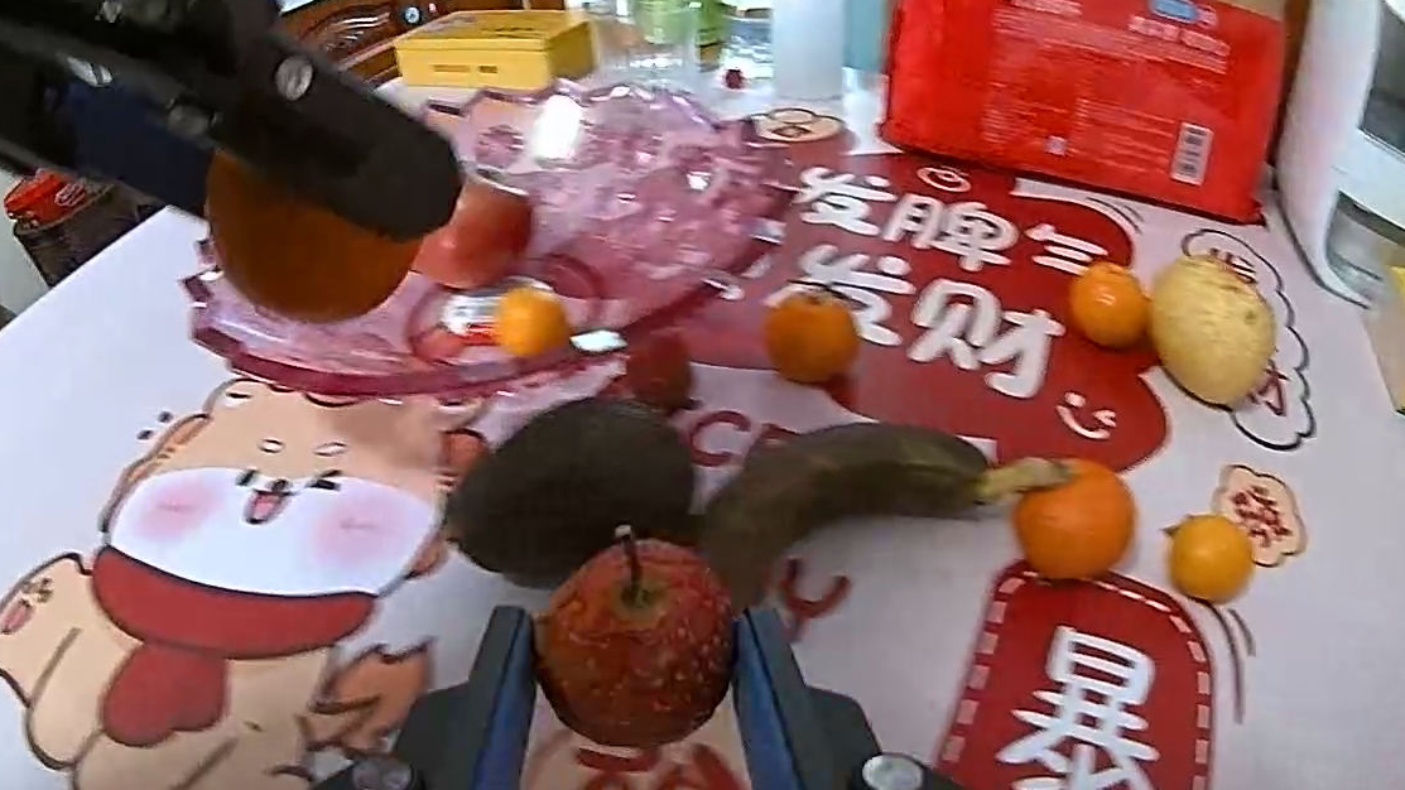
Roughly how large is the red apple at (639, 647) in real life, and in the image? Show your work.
True span ≈ 3.2 cm
Edge pixels: (558, 713), (719, 582)
Span in the image = √((719 − 558)² + (713 − 582)²) = 208 px
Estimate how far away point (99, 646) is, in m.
0.244
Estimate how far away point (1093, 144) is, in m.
0.417
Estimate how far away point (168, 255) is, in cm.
47.5
